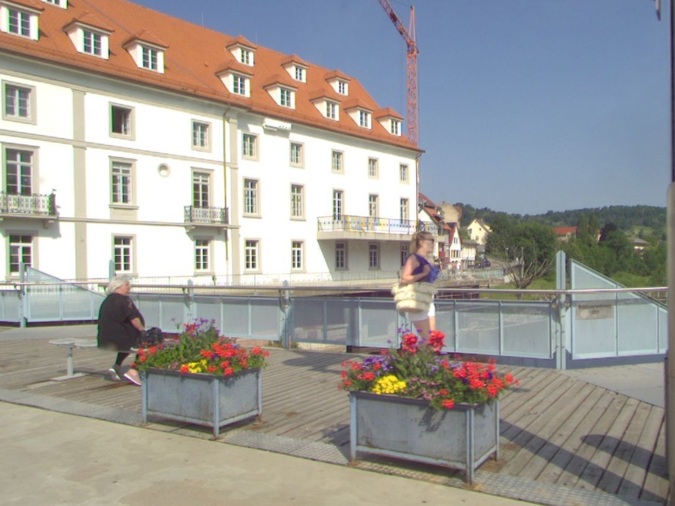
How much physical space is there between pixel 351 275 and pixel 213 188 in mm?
12623

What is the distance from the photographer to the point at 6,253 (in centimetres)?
2676

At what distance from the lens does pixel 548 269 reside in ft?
246

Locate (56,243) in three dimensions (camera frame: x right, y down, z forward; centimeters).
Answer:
(-1289, -42, 2818)

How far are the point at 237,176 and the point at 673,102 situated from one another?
3341cm

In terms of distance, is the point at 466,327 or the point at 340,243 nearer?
the point at 466,327

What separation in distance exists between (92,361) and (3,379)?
1.40m

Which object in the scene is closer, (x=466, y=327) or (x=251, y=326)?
(x=466, y=327)

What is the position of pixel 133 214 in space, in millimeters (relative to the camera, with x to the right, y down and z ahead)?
(-10333, -1864, 30758)

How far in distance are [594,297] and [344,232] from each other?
31130 millimetres

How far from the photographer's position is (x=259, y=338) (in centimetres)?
1001

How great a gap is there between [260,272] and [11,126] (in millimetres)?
14962

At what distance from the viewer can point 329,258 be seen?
4085 centimetres

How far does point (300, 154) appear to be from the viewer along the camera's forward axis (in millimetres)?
39670

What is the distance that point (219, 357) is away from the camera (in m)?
5.04

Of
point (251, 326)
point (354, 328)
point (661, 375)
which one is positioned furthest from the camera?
point (251, 326)

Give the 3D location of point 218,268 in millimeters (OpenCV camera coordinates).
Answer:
(-6766, 902, 34124)

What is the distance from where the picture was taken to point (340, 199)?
42.1 meters

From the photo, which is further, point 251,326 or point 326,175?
point 326,175

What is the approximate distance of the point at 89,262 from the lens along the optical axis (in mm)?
29184

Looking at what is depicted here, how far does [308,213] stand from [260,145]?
216 inches

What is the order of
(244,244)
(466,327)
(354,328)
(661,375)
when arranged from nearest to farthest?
(661,375) → (466,327) → (354,328) → (244,244)

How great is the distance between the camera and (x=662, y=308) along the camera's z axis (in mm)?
7356
